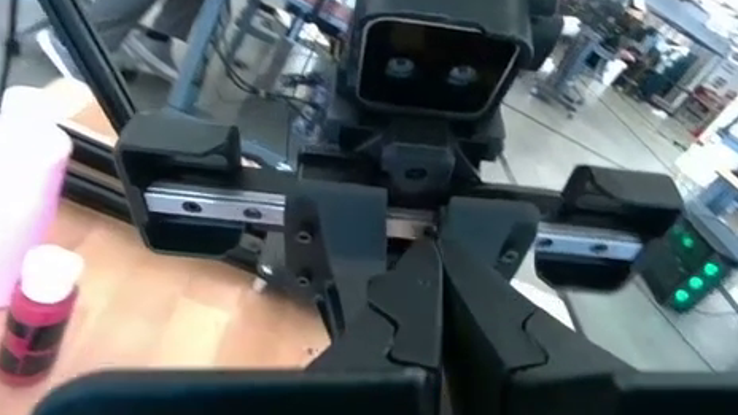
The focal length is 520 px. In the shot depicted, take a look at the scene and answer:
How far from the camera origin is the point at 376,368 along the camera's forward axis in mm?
60

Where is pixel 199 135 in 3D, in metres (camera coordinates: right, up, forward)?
(-0.054, 0.023, 0.166)

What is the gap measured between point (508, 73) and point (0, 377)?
36.7 cm

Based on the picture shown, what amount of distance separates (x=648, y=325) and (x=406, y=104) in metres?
3.213

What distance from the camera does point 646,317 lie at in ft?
9.671

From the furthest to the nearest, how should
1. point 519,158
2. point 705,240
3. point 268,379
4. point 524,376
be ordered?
point 519,158 > point 705,240 > point 524,376 > point 268,379

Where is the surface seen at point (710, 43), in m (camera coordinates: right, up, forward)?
(2.951, 1.412, 4.221)

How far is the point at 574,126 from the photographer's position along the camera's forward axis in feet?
15.654

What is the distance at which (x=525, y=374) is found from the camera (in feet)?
0.194

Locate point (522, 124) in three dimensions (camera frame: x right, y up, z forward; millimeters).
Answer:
(1386, 747, 4554)

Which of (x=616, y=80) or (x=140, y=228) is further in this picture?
(x=616, y=80)

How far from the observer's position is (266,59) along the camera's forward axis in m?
2.794

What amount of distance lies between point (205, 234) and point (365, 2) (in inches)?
4.13

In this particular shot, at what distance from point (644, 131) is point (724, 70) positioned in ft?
2.601

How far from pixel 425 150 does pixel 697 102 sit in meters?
5.194

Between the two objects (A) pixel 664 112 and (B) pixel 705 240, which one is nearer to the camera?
(B) pixel 705 240

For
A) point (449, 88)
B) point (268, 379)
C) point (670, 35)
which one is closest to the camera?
point (268, 379)

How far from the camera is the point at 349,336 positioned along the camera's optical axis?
0.220 ft

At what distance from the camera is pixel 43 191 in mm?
331

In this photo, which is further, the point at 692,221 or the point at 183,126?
the point at 692,221

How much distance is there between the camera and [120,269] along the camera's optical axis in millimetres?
452

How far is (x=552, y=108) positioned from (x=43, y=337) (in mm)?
5204

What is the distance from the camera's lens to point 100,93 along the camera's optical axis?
0.425m
